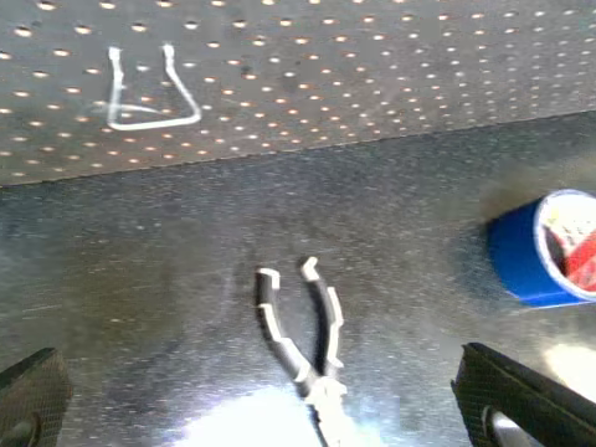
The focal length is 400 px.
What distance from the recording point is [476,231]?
377 mm

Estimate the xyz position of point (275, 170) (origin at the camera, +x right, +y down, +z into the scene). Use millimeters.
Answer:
(-20, -44, 334)

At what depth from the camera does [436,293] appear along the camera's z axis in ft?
1.132

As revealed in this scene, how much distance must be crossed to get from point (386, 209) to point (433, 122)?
0.307ft

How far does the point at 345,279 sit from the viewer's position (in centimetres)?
32.3

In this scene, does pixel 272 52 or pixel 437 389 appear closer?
pixel 272 52

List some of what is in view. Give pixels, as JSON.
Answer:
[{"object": "wire hook", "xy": [157, 123]}]

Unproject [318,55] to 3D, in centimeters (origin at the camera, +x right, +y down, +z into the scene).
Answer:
(1.2, -10.3, 24.8)

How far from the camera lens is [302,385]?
287 millimetres

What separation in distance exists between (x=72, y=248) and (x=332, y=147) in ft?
0.739

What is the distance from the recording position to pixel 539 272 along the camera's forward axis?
1.103ft

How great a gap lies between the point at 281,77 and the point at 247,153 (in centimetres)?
8.5

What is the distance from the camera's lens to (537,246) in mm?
336

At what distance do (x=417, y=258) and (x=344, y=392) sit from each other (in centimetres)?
12.6

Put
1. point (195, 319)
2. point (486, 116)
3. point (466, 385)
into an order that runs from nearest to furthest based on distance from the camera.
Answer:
point (466, 385) → point (195, 319) → point (486, 116)

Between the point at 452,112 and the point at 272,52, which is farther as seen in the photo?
the point at 452,112

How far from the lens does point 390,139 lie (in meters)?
0.380

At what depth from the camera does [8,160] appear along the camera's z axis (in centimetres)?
24.8
